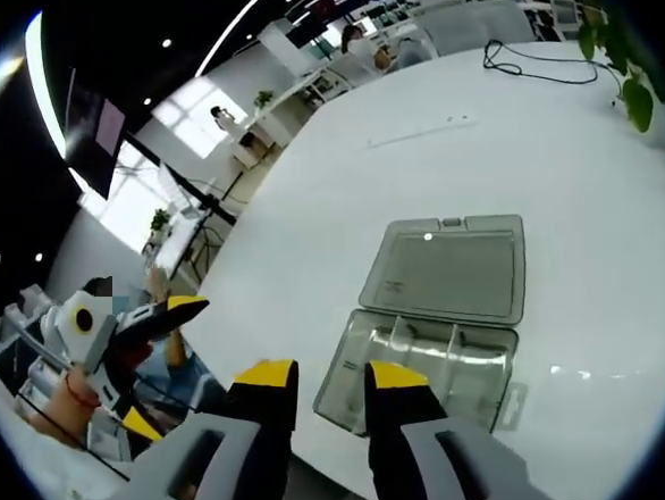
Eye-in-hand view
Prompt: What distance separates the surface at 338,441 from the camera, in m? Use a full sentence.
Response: The camera is separated from the surface at 338,441 by 0.198 metres.

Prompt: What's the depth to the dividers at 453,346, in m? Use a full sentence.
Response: The range from the camera to the dividers at 453,346 is 0.169 metres.

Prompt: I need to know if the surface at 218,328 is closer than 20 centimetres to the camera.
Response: No.

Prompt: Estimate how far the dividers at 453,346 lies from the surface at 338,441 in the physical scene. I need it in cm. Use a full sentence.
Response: The distance separating the surface at 338,441 and the dividers at 453,346 is roughly 16.0 centimetres.

